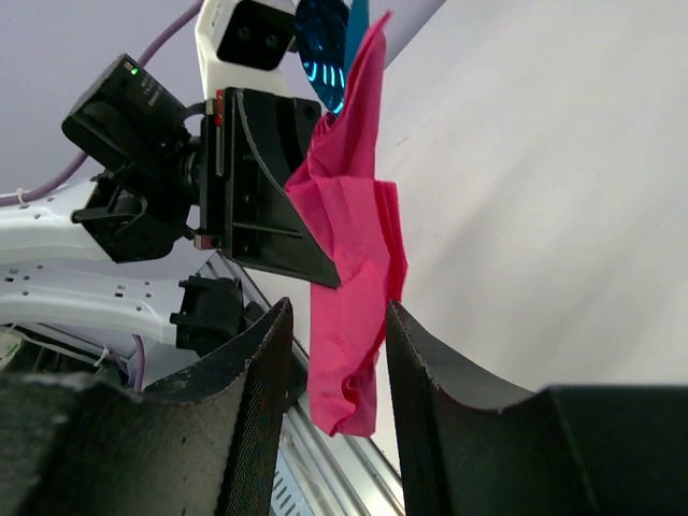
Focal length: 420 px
- depth from camera for the surface at <577, 53>
[m] Return JSON.
- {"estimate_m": 0.519}
- Tell me how far into the scene the surface at <14, 360> sits, measured from the camera. [m] Return JSON.
- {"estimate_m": 0.793}
- How far do you reckon the surface at <14, 360> is from the surface at <533, 170>? [m] Return JSON.
- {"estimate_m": 0.948}
- Who's farther from the camera here, the surface at <533, 170> or the surface at <402, 153>? Return JSON.
- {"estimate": "surface at <402, 153>"}
- Compute the depth of the surface at <38, 282> in camera coordinates. [m] Return JSON.
- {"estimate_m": 0.430}
